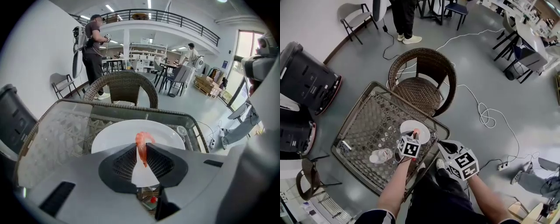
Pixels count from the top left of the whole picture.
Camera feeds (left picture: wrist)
the spot at pixel <111, 92> depth estimate (feet):
2
estimated depth of the spot at pixel <177, 97> (feet):
5
straight-line distance the white plate located at <109, 137> to the spot at pixel <152, 78> (feet):
10
distance camera to the spot at pixel <152, 78> (feet):
9
the spot at pixel <111, 92> to the spot at pixel <162, 105> dist (feet):
4
depth order the spot at pixel <193, 105> vs the spot at pixel <107, 136> - farther:
spot at pixel <193, 105>
deeper of the spot at pixel <162, 105> and the white plate located at <109, 137>:
spot at pixel <162, 105>
